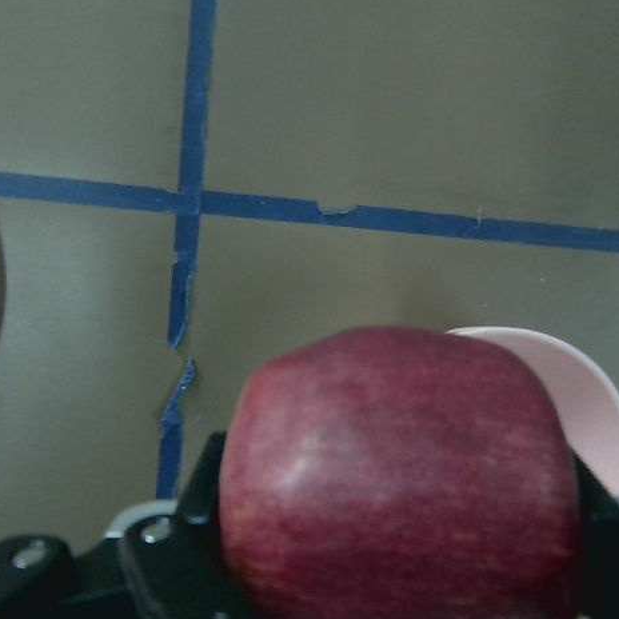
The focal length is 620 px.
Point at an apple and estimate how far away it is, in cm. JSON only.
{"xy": [399, 495], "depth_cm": 11.1}
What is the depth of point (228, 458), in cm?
12.6
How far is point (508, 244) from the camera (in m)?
0.279
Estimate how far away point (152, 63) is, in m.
0.249
